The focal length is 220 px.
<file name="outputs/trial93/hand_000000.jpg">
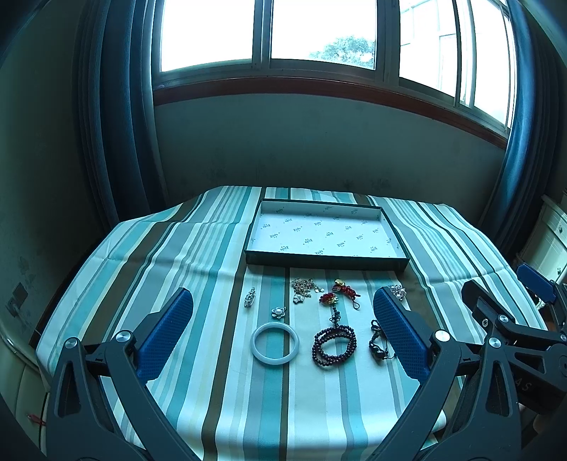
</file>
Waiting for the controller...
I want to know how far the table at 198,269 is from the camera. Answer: approximately 39.0 cm
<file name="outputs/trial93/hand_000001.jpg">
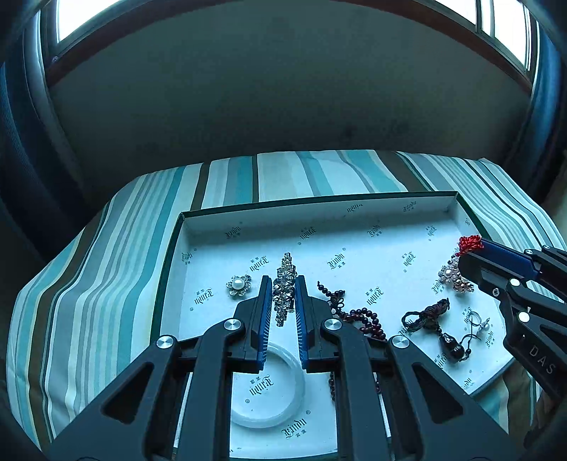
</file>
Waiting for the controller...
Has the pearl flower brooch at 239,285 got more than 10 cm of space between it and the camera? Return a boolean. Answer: true
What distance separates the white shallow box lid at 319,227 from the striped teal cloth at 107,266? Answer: approximately 28.0 cm
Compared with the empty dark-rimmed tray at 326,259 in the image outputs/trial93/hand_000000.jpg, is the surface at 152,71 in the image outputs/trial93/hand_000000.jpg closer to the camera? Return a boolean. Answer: false
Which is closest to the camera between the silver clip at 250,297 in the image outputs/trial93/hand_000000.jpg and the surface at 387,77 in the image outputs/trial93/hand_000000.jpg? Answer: the silver clip at 250,297 in the image outputs/trial93/hand_000000.jpg
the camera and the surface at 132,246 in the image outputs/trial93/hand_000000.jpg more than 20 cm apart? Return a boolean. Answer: true
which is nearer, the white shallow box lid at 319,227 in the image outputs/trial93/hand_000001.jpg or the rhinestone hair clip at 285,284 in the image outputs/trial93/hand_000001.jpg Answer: the rhinestone hair clip
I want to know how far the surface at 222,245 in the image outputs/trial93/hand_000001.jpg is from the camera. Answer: approximately 21.6 cm
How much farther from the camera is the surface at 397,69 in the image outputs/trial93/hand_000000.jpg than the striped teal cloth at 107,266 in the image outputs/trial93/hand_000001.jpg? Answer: 51.6 cm
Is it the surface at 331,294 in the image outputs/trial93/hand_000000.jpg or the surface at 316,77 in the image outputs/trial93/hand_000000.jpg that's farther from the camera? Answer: the surface at 316,77 in the image outputs/trial93/hand_000000.jpg
